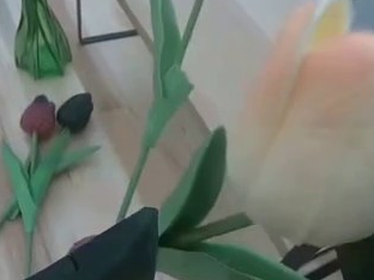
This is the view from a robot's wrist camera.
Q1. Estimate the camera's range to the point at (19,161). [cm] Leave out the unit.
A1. 40

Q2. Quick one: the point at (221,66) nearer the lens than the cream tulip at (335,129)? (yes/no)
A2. no

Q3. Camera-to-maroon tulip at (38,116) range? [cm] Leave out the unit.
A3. 41

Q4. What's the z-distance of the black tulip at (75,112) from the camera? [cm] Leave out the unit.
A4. 42

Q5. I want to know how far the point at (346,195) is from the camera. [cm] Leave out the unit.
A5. 7

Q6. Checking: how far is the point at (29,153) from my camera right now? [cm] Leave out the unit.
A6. 41

